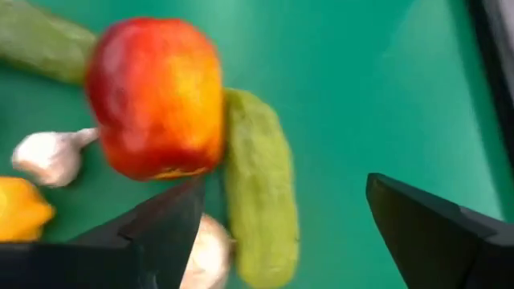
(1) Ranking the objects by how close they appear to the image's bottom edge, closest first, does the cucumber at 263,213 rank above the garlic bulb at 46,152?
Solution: yes
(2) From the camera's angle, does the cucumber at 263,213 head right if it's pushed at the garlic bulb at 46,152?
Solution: no
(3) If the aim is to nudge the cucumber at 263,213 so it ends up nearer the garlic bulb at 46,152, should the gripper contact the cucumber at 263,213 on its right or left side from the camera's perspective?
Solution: right
